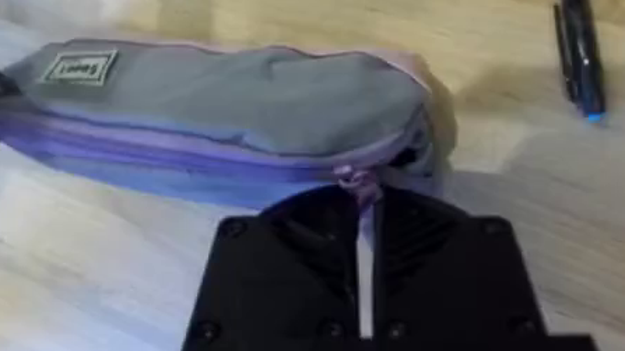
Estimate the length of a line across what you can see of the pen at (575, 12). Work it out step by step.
Actual span ~ 1.7 cm
Edge pixels: (554, 16), (591, 10)
Span in pixels = sqrt((591 - 554)**2 + (16 - 10)**2) = 37 px
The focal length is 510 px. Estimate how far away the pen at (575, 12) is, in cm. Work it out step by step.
Distance from the camera = focal length * actual span / span in pixels = 510 * 1.7 / 37 = 23.4 cm
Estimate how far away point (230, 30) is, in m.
0.288
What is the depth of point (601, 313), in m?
0.248
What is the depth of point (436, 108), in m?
0.262
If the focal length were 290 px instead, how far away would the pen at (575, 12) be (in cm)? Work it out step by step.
Distance from the camera = focal length * actual span / span in pixels = 290 * 1.7 / 37 = 13.3 cm
